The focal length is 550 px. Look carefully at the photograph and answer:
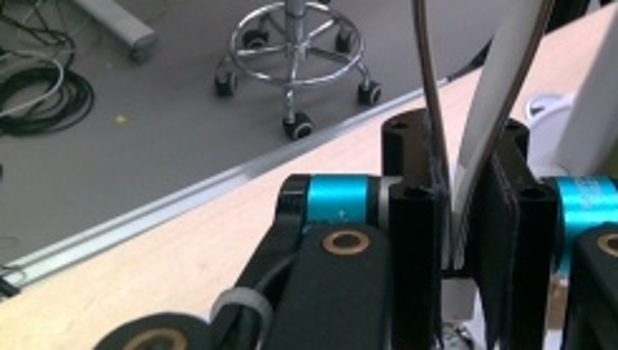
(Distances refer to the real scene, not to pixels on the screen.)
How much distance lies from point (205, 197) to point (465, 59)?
0.778m

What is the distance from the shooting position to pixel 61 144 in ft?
4.208

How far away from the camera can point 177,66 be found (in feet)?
4.737

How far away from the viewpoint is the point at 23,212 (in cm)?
117.5

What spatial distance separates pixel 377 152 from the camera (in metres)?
0.422

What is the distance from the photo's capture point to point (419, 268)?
0.082m

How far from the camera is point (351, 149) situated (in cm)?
42.7

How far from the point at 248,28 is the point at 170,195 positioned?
0.517m

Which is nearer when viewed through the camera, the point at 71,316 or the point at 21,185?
the point at 71,316

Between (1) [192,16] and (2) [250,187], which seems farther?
(1) [192,16]

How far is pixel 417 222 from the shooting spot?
0.263 ft

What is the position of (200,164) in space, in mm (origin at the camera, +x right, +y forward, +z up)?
(-227, 1235, 24)

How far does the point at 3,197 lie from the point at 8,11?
66.2 cm

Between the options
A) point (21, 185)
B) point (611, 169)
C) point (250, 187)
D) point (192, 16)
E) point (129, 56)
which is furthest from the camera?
point (192, 16)

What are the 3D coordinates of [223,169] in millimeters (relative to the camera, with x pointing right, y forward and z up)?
(-178, 1221, 13)

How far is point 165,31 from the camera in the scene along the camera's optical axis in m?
1.544

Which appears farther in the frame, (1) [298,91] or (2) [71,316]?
(1) [298,91]

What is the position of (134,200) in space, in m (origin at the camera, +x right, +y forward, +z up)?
(-0.344, 1.181, -0.048)

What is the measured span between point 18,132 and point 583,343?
141.1 cm

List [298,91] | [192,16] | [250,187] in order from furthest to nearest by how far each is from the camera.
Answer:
[192,16] → [298,91] → [250,187]

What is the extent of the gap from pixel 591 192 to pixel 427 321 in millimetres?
32

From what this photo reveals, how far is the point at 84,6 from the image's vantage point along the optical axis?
4.953 ft
